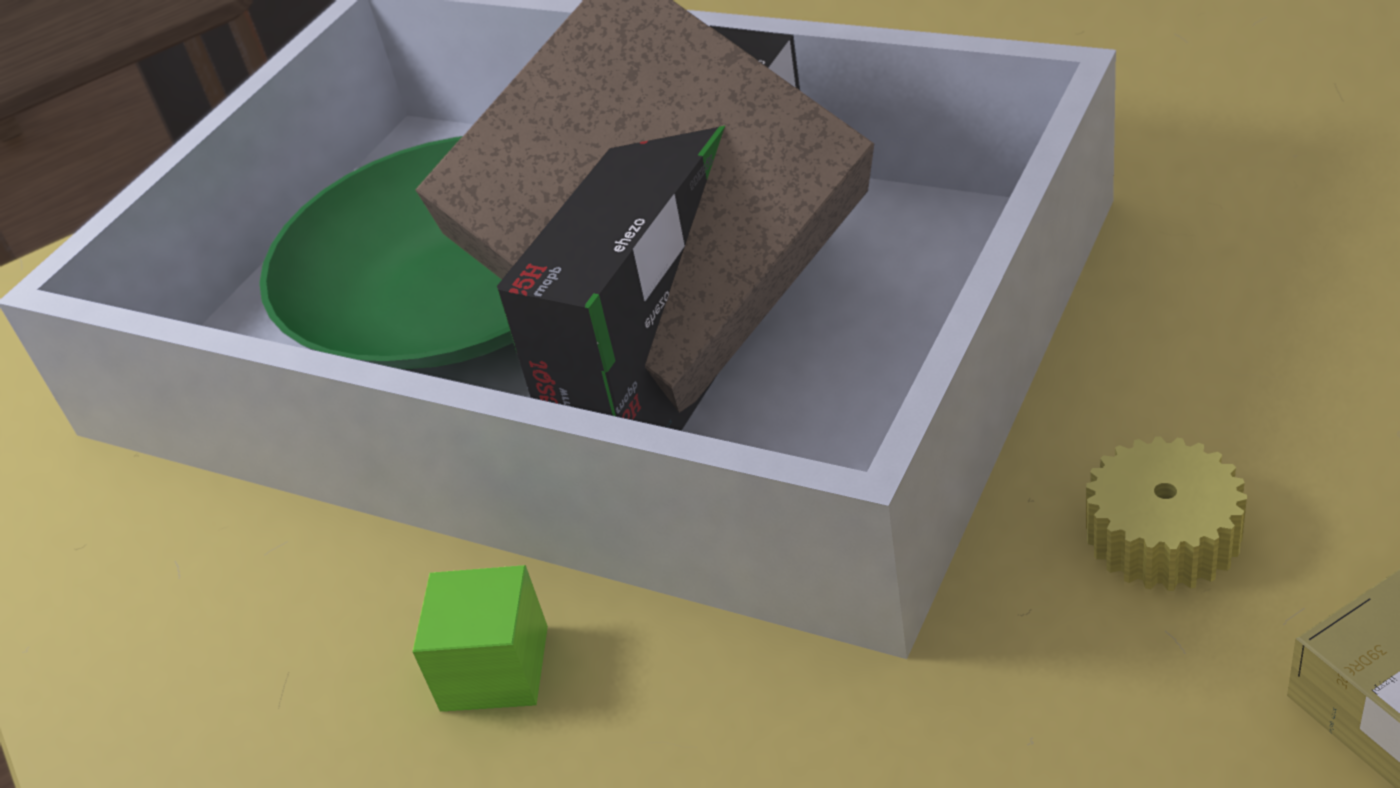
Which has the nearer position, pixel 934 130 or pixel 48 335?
pixel 48 335

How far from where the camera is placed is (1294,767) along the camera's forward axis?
0.47 meters

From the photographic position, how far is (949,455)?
0.52 meters

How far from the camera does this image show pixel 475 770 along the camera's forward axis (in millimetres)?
516

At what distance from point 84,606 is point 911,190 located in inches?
15.27

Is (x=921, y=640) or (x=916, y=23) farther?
(x=916, y=23)

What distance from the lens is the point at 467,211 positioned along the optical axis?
0.59m

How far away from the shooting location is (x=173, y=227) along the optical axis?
69.2cm

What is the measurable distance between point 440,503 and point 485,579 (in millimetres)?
62

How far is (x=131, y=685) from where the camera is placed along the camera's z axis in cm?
56.8

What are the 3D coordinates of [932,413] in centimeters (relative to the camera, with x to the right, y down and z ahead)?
(7.4, 0.6, 49.6)

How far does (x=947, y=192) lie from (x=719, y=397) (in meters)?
0.16

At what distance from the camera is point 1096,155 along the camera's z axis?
63.5 cm

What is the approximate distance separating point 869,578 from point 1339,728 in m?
0.15

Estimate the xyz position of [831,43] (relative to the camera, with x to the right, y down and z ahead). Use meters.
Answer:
(0.057, -0.151, 0.676)

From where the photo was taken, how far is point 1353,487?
54.3 centimetres

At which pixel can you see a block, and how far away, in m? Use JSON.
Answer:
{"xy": [481, 638], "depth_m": 0.512}
